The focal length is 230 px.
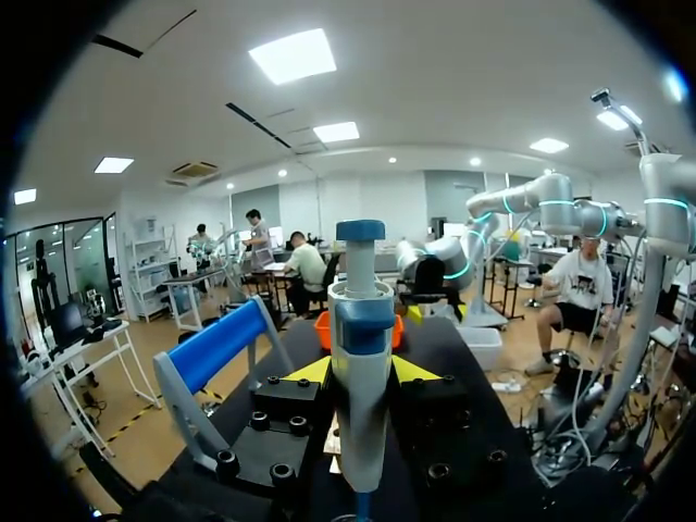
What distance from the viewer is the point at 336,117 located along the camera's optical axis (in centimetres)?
251.3

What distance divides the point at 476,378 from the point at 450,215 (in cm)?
552.3

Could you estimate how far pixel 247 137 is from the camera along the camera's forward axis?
257.9cm

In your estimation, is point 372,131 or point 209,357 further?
point 372,131

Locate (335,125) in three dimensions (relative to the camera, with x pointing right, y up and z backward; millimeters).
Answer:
(-320, 1983, -2663)

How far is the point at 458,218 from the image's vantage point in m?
5.378

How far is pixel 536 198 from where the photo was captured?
0.536m

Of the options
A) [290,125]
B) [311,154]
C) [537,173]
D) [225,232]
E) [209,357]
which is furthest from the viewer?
[537,173]

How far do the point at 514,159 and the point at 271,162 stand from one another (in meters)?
4.932

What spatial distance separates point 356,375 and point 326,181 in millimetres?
5791

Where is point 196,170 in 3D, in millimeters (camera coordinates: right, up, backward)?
(-2966, 1860, -3133)

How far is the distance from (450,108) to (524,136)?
1.635m

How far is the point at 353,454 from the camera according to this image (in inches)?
3.31

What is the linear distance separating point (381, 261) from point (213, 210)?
522.6cm

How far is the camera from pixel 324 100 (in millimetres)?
2027

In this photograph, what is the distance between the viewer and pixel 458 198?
528.2 cm

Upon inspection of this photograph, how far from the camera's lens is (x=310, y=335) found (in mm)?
876

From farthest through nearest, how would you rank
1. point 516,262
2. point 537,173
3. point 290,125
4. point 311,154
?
point 537,173 → point 311,154 → point 290,125 → point 516,262

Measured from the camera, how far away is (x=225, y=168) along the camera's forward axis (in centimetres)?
361.7

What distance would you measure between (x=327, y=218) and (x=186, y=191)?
3.618 meters

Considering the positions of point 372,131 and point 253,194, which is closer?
point 372,131

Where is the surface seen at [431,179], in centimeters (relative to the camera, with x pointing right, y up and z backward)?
(179.1, 229.4, -523.6)
